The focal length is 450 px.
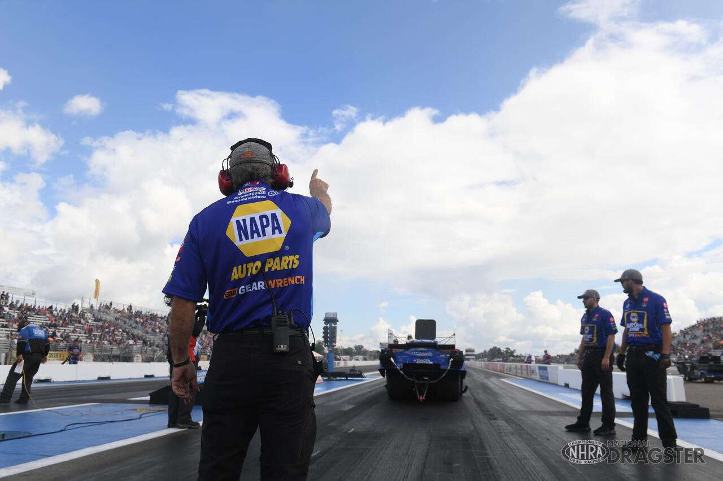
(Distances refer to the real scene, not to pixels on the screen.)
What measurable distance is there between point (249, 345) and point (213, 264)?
39 cm

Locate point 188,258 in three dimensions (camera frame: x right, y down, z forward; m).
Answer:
(-0.74, 0.08, 1.93)

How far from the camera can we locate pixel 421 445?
196 inches

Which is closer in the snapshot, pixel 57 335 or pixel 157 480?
pixel 157 480

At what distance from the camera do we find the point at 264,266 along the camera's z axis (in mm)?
1883

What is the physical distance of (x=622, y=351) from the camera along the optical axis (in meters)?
5.58

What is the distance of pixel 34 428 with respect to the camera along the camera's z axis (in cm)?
562

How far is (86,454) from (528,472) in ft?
13.1

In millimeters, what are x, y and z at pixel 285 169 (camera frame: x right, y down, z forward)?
(-377, -352, 2252)

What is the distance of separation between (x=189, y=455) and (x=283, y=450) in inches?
122

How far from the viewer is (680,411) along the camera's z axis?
7.51 m

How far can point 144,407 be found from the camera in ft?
25.5

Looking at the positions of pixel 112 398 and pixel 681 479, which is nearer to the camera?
pixel 681 479

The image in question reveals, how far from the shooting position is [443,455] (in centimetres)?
448

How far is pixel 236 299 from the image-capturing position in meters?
1.86

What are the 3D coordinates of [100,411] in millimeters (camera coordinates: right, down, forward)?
(-4192, 2757, 7289)

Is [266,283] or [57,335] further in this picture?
[57,335]

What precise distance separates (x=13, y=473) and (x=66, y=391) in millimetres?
9089

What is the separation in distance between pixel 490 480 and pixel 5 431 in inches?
217

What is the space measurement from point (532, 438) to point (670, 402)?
180 inches

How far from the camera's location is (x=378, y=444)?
4957mm

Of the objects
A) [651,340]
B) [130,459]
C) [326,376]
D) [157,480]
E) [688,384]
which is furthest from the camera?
[688,384]

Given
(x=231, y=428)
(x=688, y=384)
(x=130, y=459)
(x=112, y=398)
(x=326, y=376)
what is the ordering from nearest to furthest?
(x=231, y=428) → (x=130, y=459) → (x=112, y=398) → (x=326, y=376) → (x=688, y=384)
